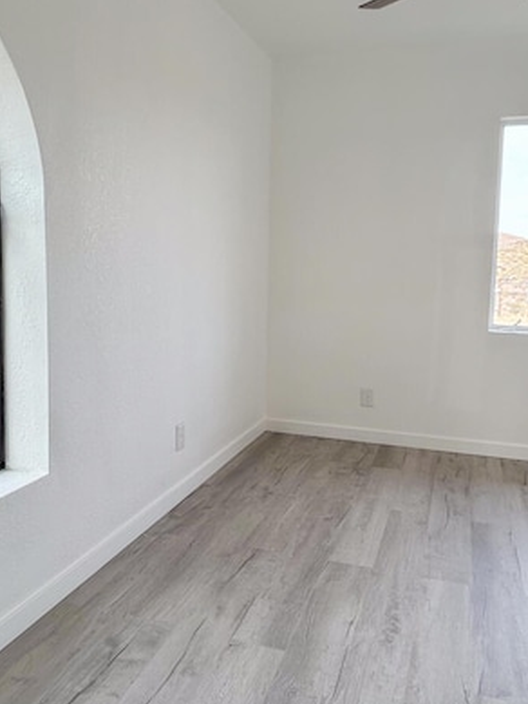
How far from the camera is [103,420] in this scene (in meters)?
2.67

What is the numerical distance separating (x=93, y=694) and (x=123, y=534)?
3.16 feet

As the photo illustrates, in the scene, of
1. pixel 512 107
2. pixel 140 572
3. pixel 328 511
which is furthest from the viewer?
pixel 512 107

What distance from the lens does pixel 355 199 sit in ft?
14.7

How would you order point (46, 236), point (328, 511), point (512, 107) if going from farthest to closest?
point (512, 107) > point (328, 511) > point (46, 236)

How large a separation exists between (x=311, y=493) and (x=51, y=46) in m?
2.59

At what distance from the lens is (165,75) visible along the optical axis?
299 cm

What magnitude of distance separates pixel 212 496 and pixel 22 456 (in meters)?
1.41

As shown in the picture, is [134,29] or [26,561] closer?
[26,561]

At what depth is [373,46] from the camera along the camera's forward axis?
4.27 metres

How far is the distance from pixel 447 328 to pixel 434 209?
2.70 ft

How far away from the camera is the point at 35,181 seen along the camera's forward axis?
7.11ft

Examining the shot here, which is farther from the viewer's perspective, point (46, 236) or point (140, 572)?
point (140, 572)

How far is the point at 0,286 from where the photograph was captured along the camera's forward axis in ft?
7.42

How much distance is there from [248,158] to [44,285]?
2.32m

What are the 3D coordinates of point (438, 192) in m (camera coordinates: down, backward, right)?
(-1.09, -4.31, 1.18)

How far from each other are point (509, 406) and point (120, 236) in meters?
2.95

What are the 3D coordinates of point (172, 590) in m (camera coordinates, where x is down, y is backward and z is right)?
(0.94, -2.54, -0.37)

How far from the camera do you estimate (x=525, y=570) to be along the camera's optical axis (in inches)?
111

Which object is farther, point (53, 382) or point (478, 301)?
point (478, 301)

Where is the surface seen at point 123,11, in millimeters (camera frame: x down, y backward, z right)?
(-1439, -2600, -594)

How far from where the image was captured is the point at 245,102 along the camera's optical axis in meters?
4.07

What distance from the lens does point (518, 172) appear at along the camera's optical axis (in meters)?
4.22
